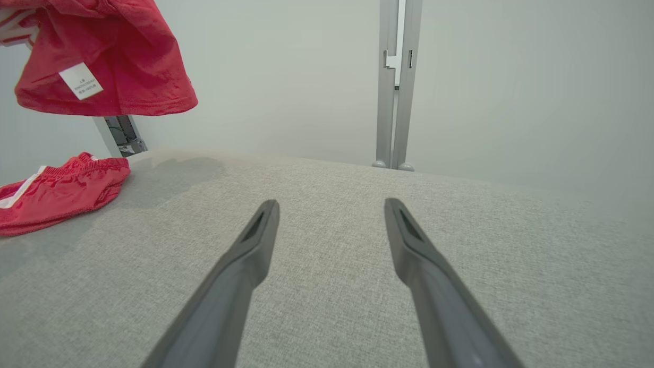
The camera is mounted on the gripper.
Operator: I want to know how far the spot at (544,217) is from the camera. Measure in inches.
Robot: Approx. 10 in
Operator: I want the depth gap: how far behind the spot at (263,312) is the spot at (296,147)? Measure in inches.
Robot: Approx. 24 in
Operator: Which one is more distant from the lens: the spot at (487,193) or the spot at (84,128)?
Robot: The spot at (84,128)
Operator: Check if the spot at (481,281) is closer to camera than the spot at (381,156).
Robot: Yep
